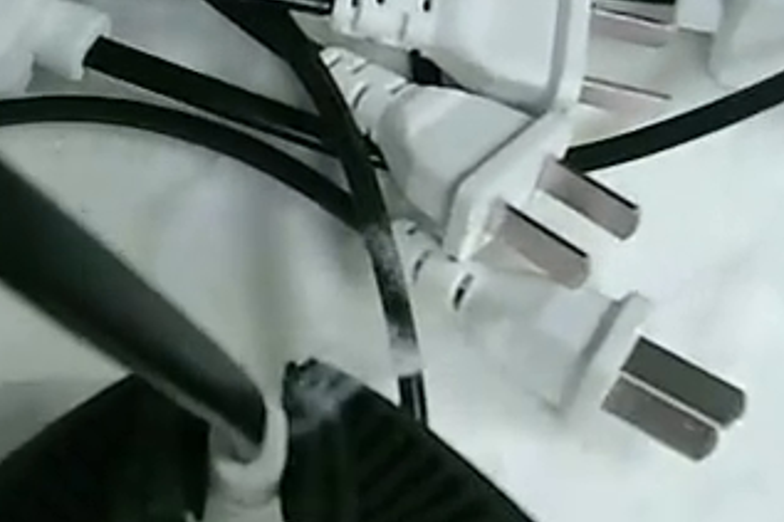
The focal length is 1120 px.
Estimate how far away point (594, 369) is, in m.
0.15
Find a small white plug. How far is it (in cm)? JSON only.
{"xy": [468, 159], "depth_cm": 15.5}
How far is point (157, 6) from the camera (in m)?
0.18
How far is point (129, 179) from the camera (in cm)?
17.3
